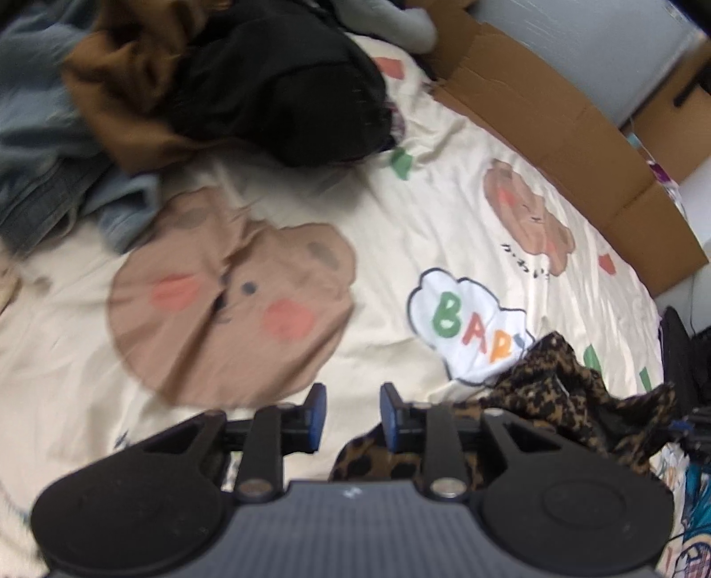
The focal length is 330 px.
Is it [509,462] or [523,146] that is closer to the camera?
[509,462]

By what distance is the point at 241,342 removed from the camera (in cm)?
21.6

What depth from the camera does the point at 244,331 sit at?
0.219 meters

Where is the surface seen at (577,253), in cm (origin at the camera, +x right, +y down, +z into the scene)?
(38.6, -9.6, 45.9)

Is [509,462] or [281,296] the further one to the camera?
[281,296]

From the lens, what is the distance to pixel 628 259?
0.551 meters

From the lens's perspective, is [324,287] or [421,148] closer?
[324,287]

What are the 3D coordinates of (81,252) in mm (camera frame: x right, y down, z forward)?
(-214, -45, 192)

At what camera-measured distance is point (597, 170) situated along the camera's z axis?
512 mm

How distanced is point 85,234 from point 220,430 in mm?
238

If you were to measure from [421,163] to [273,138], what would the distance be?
21.4 centimetres

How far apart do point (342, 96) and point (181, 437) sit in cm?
24.2

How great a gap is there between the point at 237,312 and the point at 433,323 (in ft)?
0.552

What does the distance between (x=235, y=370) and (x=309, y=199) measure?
175mm

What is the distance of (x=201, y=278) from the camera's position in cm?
22.1

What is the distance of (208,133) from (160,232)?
0.090 m

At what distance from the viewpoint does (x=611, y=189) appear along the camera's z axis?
51.0 centimetres

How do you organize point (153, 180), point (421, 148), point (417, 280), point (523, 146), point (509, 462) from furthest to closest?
point (523, 146)
point (421, 148)
point (417, 280)
point (153, 180)
point (509, 462)

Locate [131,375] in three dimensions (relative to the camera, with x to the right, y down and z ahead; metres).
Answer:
(-0.142, 0.043, 0.174)

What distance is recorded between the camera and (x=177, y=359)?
18.9 cm

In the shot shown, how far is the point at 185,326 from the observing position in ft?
0.656

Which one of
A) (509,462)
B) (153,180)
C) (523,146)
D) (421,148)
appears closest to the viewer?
(509,462)

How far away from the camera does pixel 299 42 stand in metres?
0.184
